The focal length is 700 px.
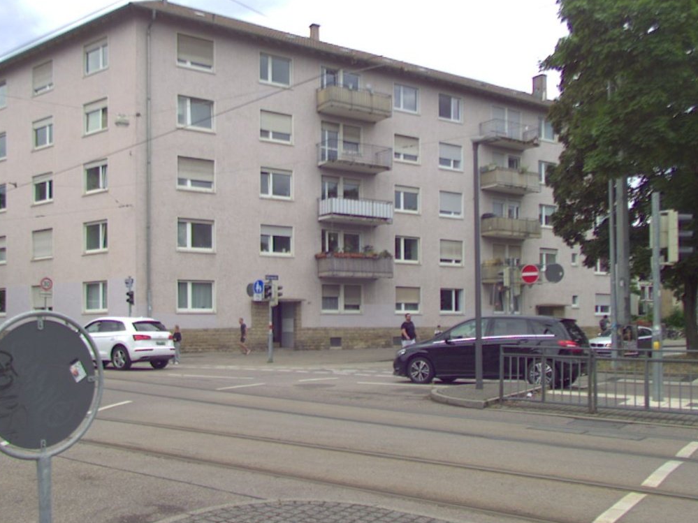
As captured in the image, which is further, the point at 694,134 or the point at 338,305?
the point at 338,305

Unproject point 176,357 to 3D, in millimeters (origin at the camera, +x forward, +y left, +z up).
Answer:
(21155, 5385, -2915)

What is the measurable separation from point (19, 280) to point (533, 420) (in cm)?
3313

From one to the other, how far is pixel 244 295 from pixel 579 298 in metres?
26.6

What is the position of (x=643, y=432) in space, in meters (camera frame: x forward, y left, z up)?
(9.30, -3.74, -2.15)

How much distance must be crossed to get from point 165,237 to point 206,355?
19.0 feet

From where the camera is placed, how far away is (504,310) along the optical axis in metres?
46.1

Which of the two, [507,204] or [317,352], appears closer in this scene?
[317,352]

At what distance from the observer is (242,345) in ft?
105

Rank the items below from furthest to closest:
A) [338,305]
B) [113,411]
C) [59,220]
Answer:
[338,305], [59,220], [113,411]

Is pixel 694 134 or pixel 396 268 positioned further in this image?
pixel 396 268

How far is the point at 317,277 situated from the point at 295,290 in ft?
4.98

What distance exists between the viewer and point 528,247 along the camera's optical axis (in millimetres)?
47706

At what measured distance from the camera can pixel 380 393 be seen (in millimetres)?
14164

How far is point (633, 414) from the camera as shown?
1052cm

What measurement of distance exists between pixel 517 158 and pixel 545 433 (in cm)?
4055

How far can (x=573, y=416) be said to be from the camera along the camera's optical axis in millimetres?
10577

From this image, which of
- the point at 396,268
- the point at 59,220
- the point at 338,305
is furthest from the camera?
the point at 396,268

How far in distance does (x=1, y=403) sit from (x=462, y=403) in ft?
28.5

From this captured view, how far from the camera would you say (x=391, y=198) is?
40829 millimetres

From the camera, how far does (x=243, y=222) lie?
34.8m

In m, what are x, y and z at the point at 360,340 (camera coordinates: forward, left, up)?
(38.69, -0.59, -4.25)

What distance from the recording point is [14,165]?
3711 cm
